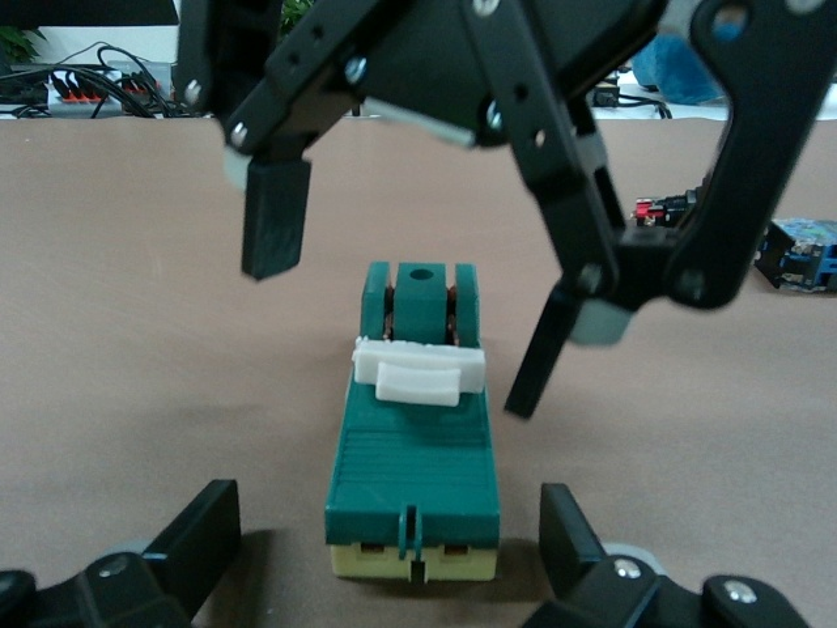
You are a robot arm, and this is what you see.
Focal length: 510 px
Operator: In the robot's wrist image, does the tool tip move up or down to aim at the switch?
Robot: The answer is up.
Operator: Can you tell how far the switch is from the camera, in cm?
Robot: The switch sits about 13.9 cm away.
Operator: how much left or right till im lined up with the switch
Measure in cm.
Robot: From here, 0.9 cm to the right.
